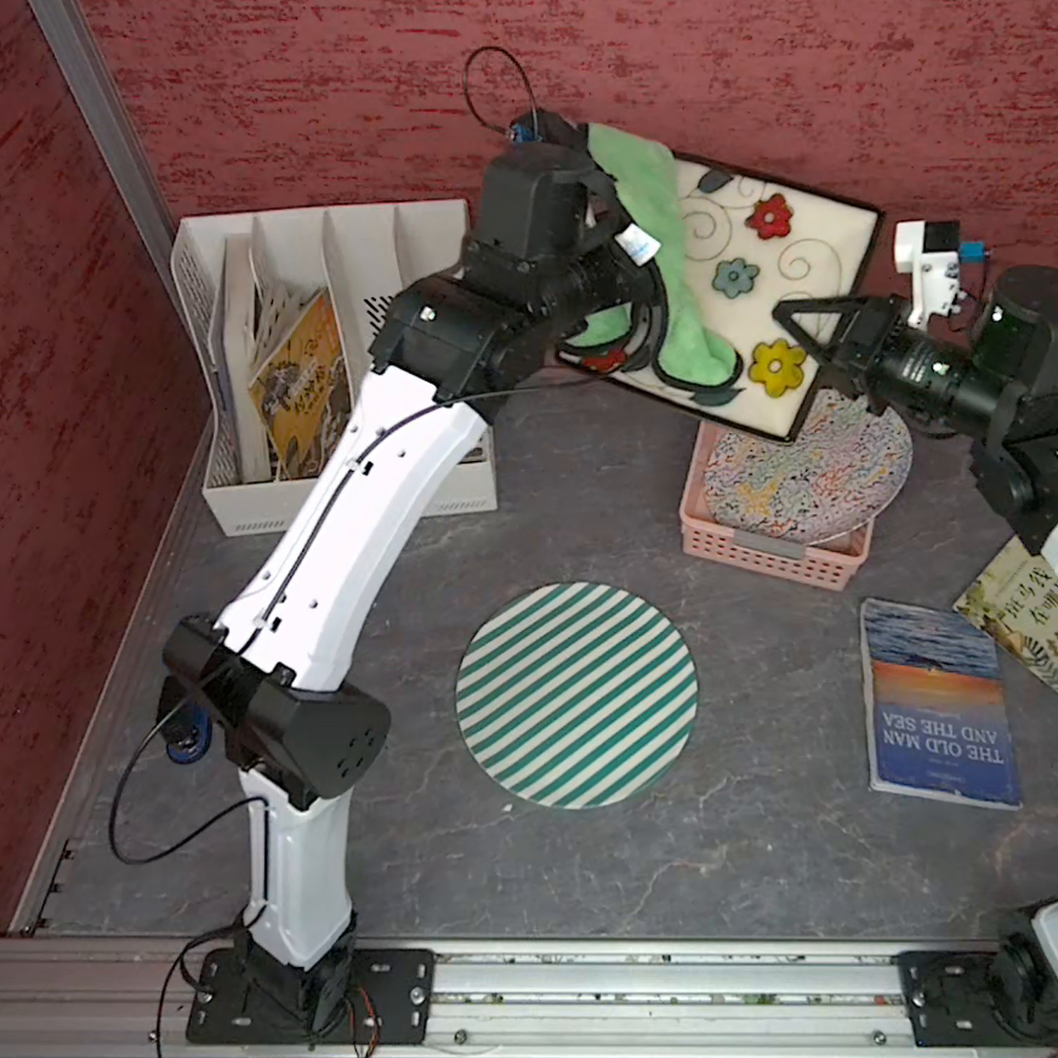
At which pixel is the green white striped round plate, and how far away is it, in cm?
(572, 695), 92.9 cm
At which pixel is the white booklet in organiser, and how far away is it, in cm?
(237, 318), 94.8 cm
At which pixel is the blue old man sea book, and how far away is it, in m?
(936, 677), 0.936 m
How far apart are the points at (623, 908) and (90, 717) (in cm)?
61.8
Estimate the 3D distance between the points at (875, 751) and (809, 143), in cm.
65.7
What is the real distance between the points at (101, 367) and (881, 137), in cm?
90.5
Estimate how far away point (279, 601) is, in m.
0.472
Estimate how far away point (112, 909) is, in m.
0.801
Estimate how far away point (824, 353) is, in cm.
65.4
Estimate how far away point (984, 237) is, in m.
1.107
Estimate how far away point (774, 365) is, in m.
0.690
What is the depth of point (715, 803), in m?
0.865
